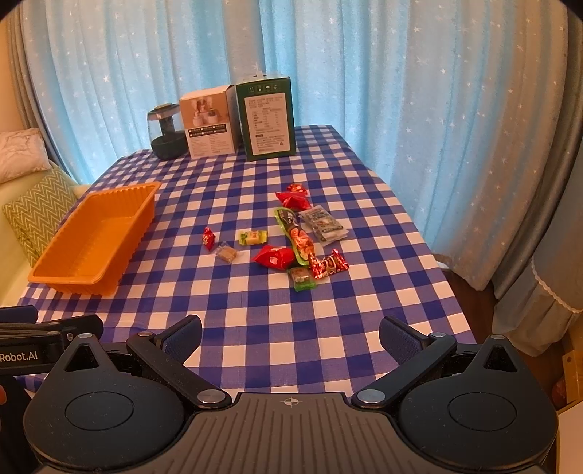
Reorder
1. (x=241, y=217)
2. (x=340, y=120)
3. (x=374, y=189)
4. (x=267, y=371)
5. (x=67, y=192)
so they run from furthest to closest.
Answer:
(x=67, y=192) → (x=340, y=120) → (x=374, y=189) → (x=241, y=217) → (x=267, y=371)

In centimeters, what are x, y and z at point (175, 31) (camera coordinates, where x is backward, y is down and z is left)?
(-67.8, -80.1, 41.9)

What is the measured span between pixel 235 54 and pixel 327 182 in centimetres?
55.9

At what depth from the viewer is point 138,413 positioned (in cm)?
4.5

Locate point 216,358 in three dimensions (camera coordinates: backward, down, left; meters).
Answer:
(-0.293, 0.124, 0.086)

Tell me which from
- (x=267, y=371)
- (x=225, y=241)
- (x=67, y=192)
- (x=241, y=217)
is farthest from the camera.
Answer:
(x=67, y=192)

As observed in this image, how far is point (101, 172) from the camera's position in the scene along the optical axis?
1208 mm

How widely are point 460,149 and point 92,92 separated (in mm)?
1639

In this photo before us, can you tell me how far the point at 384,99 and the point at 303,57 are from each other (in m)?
0.31

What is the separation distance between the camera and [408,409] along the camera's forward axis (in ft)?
0.16

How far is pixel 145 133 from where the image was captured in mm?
1023

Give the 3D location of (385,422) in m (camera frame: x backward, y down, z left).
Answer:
(-0.047, 0.036, -0.020)

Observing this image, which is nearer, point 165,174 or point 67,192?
point 165,174

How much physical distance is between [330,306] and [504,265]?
4.124 feet

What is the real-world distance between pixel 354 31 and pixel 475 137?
588mm

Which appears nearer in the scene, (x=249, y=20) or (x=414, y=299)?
(x=414, y=299)

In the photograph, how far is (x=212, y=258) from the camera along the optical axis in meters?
0.42

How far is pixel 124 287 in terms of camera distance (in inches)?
14.99

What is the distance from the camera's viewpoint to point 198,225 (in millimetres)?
483

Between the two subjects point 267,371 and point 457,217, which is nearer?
point 267,371

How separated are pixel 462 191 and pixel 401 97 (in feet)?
1.64

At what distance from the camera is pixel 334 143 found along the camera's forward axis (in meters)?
0.71

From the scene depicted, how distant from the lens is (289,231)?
15.70 inches
